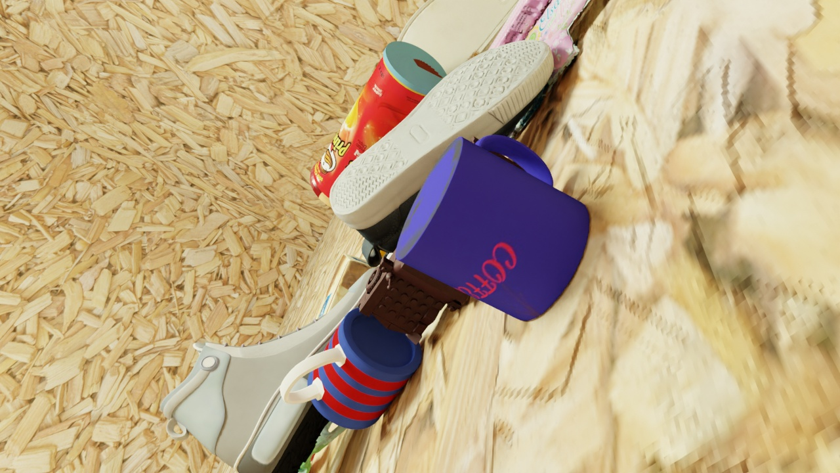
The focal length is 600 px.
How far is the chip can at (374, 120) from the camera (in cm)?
73.6
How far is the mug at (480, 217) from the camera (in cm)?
36.3
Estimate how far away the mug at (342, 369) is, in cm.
50.9
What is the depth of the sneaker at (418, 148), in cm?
51.9
